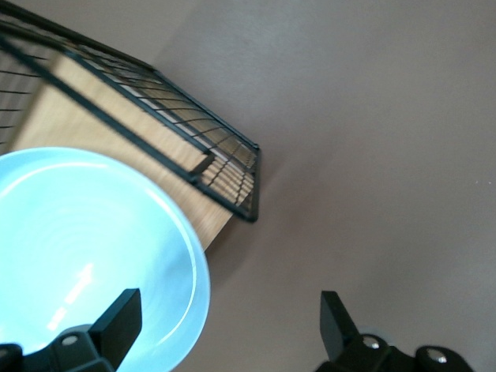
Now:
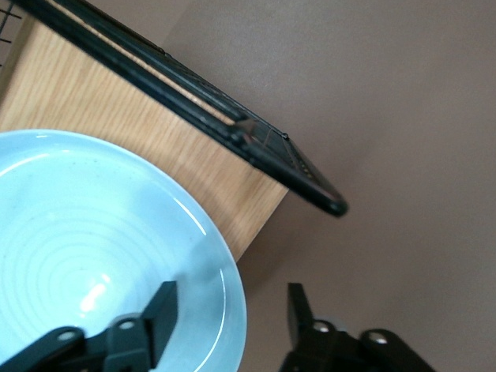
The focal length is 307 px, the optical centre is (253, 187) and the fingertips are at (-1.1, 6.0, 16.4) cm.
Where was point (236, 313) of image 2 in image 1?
[202, 292]
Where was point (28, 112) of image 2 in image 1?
[48, 130]
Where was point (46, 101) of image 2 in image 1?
[63, 122]
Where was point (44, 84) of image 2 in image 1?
[62, 109]
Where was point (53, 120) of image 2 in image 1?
[68, 136]
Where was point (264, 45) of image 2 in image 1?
[241, 68]
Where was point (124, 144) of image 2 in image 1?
[122, 157]
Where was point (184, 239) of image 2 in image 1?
[164, 231]
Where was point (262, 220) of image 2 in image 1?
[225, 220]
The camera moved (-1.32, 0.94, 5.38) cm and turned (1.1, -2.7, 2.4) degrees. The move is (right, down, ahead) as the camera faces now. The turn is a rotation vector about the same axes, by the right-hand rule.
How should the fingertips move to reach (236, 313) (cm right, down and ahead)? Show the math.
Match in image 1: (202, 292)
Lens distortion: small
With the camera's turn undone = (202, 292) rotated by (-1.1, 2.7, -2.4) degrees = (221, 300)
Parallax in x = 221 - 236 = -15 px
Pixels from centre = 221 - 253 = -32 px
Depth = (focal length * move right - pixels from centre * move ahead) / parallax = (307 * (-1.32) - (-32) * 5.38) / (-15) = (-405.24 - (-172.16)) / (-15) = -233.08 / (-15) = 15.5 cm
Right of the camera = (x - centre x) * depth / focal length = (236 - 253) * 15.5 / 307 = -0.9 cm
Down from the camera = (y - centre y) * depth / focal length = (313 - 187) * 15.5 / 307 = 6.4 cm
Offset = (right, down, depth) - fingertips = (-0.9, 6.4, 15.5) - (-1.1, 6.0, 16.4) = (0.2, 0.4, -0.9) cm
If I closed now, would that point be between the fingertips? yes
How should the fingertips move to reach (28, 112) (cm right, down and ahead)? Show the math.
Match in image 1: (48, 130)
Lens distortion: small
With the camera's turn undone = (48, 130) rotated by (-1.1, 2.7, -2.4) degrees = (67, 146)
Parallax in x = 67 - 28 = 39 px
Pixels from centre = 67 - 253 = -186 px
Depth = (focal length * move right - pixels from centre * move ahead) / parallax = (307 * (-1.32) - (-186) * 5.38) / 39 = (-405.24 - (-1000.68)) / 39 = 595.44 / 39 = 15.3 cm
Right of the camera: about -11.4 cm
Down from the camera: about -3.8 cm
Offset = (right, down, depth) - fingertips = (-11.4, -3.8, 15.3) - (-1.1, 6.0, 16.4) = (-10.3, -9.8, -1.1) cm
If I closed now, would that point be between the fingertips? no
